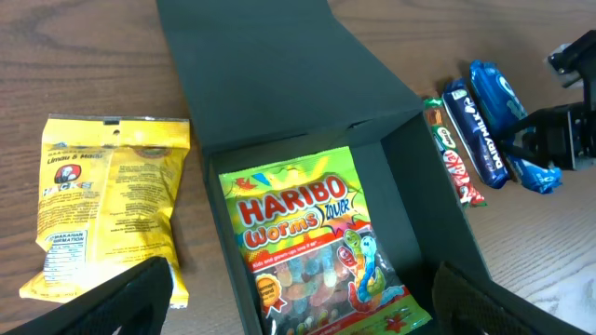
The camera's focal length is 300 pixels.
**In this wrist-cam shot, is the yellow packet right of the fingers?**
nope

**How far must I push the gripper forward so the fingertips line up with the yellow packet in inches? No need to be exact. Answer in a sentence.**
The approach-axis offset between the TCP and the yellow packet is 6 inches.

